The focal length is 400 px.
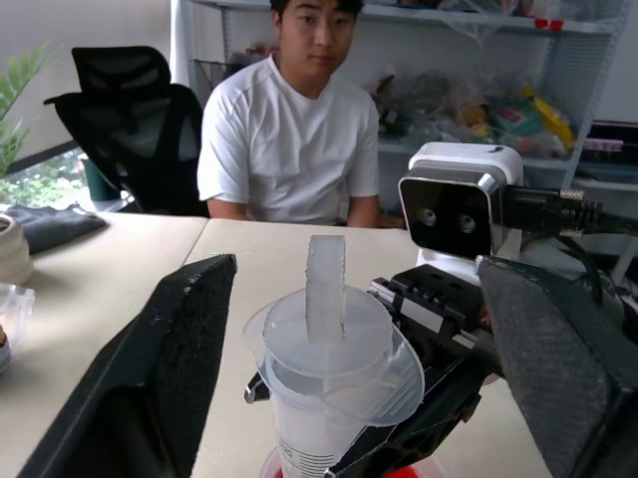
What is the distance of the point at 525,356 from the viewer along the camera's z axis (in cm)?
8.1

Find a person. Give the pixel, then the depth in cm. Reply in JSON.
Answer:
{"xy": [290, 139], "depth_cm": 89.0}

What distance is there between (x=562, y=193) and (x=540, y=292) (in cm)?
8.5

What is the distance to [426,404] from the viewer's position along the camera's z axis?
0.13 metres

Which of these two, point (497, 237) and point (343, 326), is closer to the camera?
point (343, 326)

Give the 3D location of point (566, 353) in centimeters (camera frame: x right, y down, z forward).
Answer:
(4.3, 1.9, 6.7)

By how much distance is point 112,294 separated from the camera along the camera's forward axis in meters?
0.47

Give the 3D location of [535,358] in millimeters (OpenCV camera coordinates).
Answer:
(43, 23, 77)

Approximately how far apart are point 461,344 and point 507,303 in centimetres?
7.2

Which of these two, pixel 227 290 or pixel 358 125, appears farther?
pixel 358 125

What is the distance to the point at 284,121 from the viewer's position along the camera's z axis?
2.884 feet

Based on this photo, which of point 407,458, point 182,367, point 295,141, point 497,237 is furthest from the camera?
point 295,141

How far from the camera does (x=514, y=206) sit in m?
0.15

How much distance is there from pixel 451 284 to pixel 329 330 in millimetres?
85

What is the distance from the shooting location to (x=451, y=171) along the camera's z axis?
15.7cm

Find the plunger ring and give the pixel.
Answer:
(326, 287)

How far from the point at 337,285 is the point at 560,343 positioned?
53 millimetres

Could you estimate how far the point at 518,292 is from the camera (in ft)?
0.28

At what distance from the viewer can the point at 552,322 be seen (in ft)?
0.23
